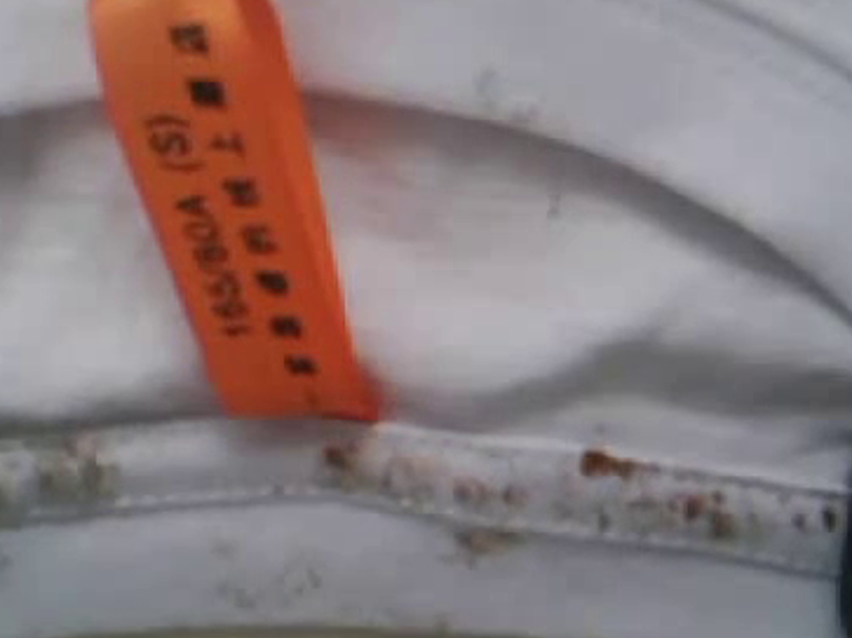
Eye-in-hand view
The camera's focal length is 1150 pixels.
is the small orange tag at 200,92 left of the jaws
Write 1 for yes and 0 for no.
1
